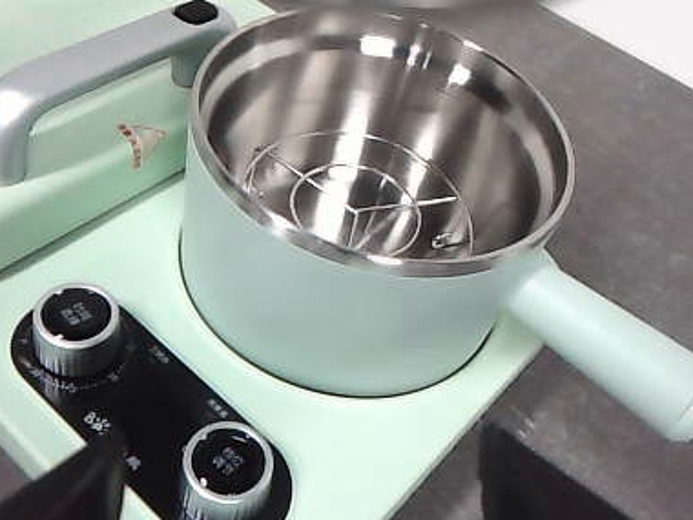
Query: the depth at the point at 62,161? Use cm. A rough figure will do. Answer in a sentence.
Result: The camera sees the point at 62,161 at a depth of 35 cm.
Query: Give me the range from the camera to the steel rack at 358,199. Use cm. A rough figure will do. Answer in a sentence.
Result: The picture puts the steel rack at 358,199 at a depth of 39 cm.
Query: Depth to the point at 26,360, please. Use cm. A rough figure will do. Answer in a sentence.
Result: The point at 26,360 has a depth from the camera of 32 cm.
